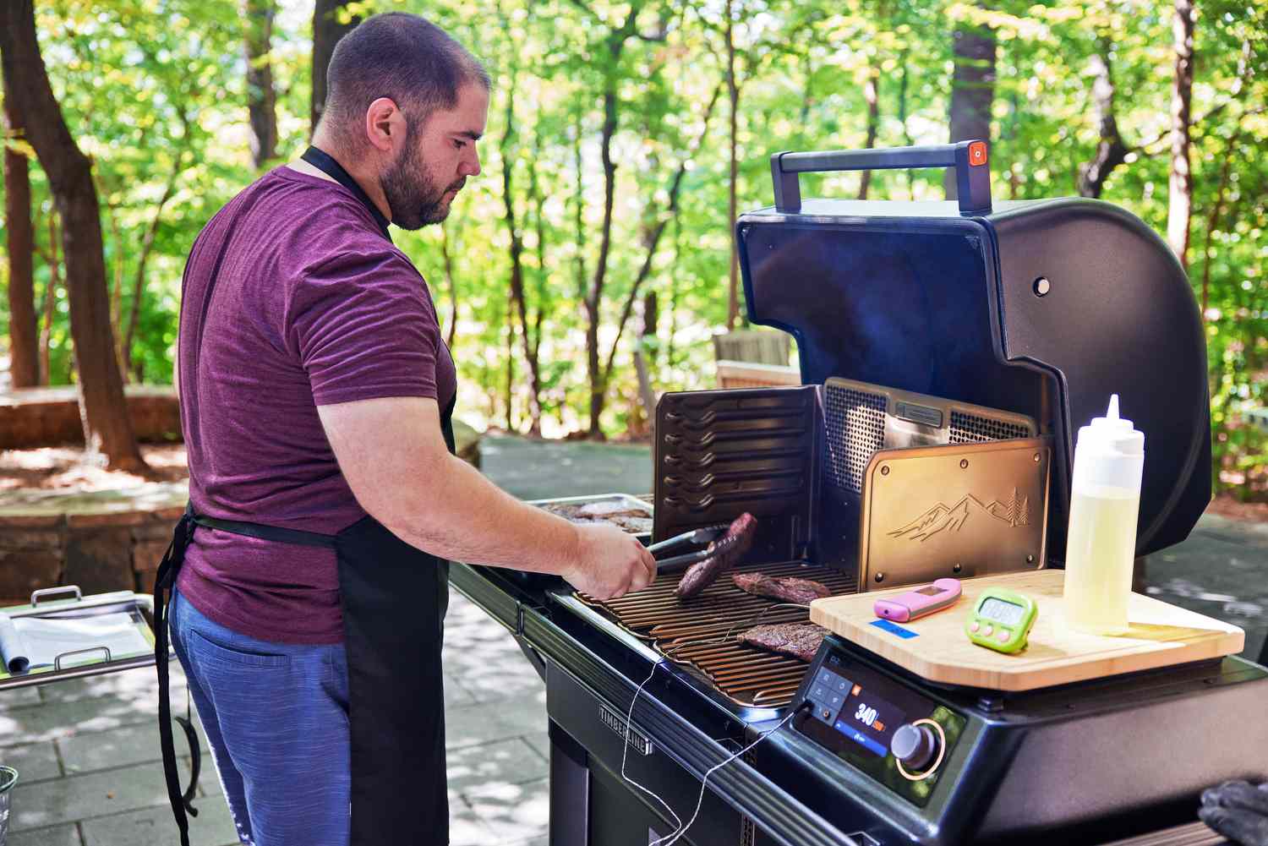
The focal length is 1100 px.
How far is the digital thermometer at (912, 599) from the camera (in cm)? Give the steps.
Edges: (875, 615), (961, 586)
Real size ≈ 12.1 cm
Size in pixels = √((961 − 875)² + (615 − 586)²) = 91 px
Distance = focal length × real size / size in pixels = 1100 × 12.1 / 91 = 146.3 cm
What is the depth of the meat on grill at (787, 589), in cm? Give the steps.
Edges: (733, 582), (830, 596)
Real size ≈ 17.9 cm
Size in pixels = √((830 − 733)² + (596 − 582)²) = 98 px
Distance = focal length × real size / size in pixels = 1100 × 17.9 / 98 = 200.9 cm
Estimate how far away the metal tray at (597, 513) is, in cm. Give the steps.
Edges: (515, 576), (650, 503)
Real size ≈ 36.9 cm
Size in pixels = √((650 − 515)² + (576 − 503)²) = 153 px
Distance = focal length × real size / size in pixels = 1100 × 36.9 / 153 = 265.3 cm
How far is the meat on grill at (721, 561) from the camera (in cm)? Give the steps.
Edges: (756, 518), (679, 599)
Real size ≈ 20.7 cm
Size in pixels = √((756 − 679)² + (599 − 518)²) = 112 px
Distance = focal length × real size / size in pixels = 1100 × 20.7 / 112 = 203.3 cm
